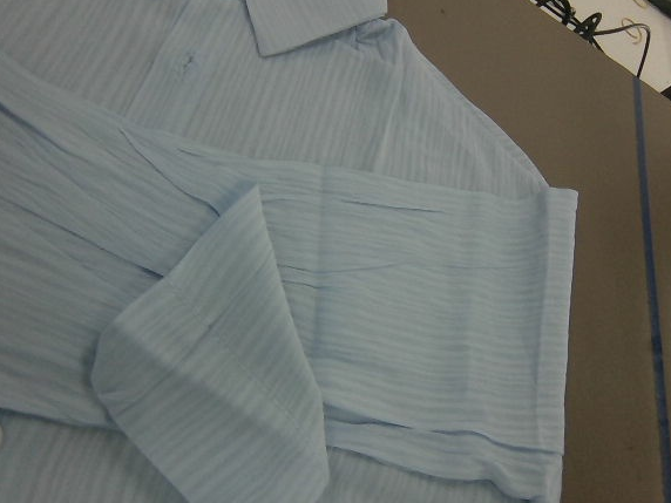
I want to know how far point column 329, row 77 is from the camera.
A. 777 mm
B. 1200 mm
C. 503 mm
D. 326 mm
D. 326 mm
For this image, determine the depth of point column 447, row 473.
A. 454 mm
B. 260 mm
B. 260 mm
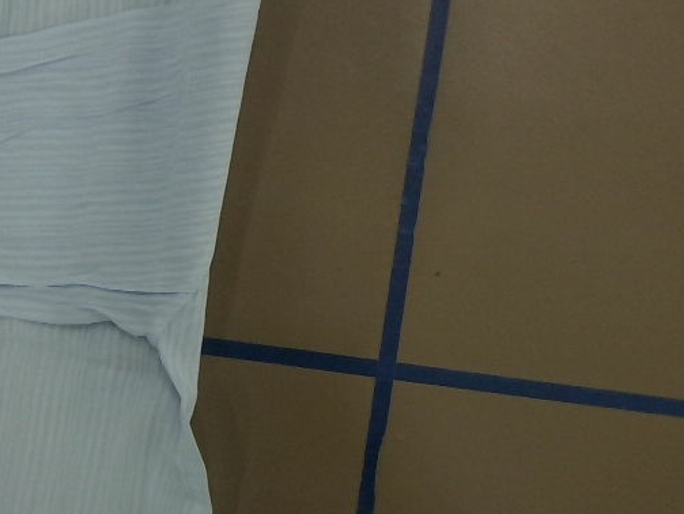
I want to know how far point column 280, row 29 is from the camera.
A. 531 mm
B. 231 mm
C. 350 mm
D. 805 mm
C. 350 mm
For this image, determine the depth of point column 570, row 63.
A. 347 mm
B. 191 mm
A. 347 mm
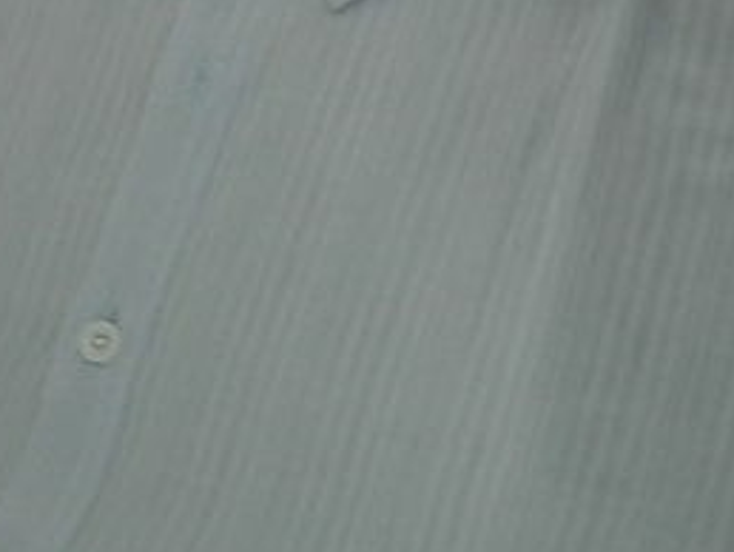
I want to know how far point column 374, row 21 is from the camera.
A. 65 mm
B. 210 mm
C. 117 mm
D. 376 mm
D. 376 mm
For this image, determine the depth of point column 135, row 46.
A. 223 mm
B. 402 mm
B. 402 mm
